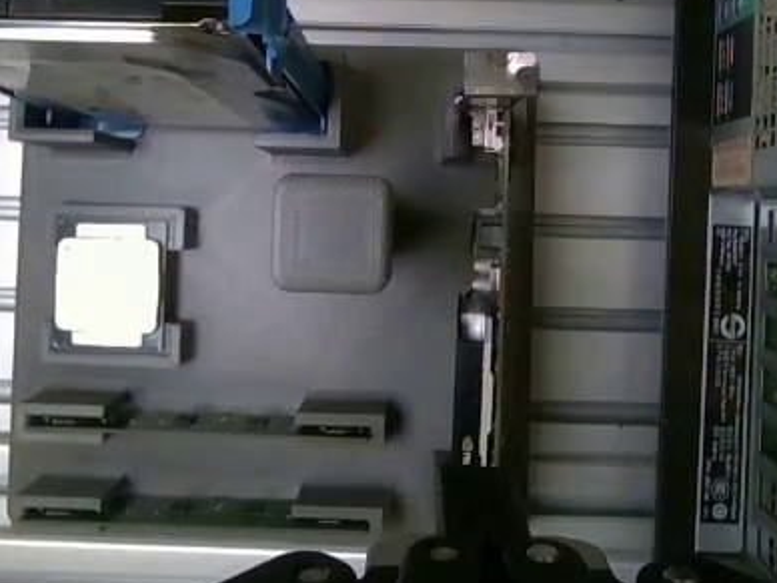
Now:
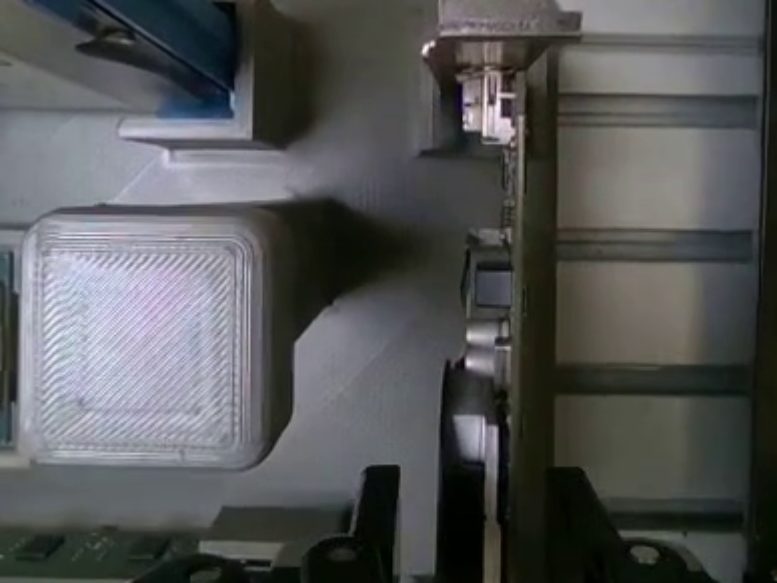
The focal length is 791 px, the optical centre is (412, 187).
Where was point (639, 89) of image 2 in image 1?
[592, 119]
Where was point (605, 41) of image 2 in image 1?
[569, 87]
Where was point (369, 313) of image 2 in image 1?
[406, 269]
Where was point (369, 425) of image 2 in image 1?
[404, 345]
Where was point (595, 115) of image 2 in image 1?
[561, 137]
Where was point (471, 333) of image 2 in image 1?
[476, 265]
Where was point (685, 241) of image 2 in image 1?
[621, 224]
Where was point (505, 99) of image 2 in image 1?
[499, 125]
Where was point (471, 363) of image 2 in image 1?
[476, 285]
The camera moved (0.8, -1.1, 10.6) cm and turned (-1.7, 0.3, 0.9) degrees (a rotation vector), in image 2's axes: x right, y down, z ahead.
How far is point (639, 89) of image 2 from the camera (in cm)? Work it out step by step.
Match in image 1: (592, 119)
Lens distortion: small
Corrected for the turn = (592, 119) rotated by (1.7, -0.3, -0.9) degrees = (587, 93)
Parallax in x = 587 - 639 = -52 px
Pixels from centre = 587 - 412 = 175 px
Depth = (focal length × move right - pixels from centre × move ahead) / parallax = (791 × 0.8 - 175 × 10.6) / (-52) = (632.8 - 1855) / (-52) = -1222.2 / (-52) = 23.5 cm
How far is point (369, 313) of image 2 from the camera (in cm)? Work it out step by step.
Match in image 1: (406, 269)
Lens distortion: small
Corrected for the turn = (406, 269) rotated by (1.7, -0.3, -0.9) degrees = (403, 245)
Parallax in y = 245 - 313 = -68 px
Pixels from centre = 245 - 187 = 58 px
Depth = (focal length × move down - pixels from centre × move ahead) / parallax = (791 × (-1.1) - 58 × 10.6) / (-68) = (-870.1 - 614.8) / (-68) = -1484.9 / (-68) = 21.8 cm
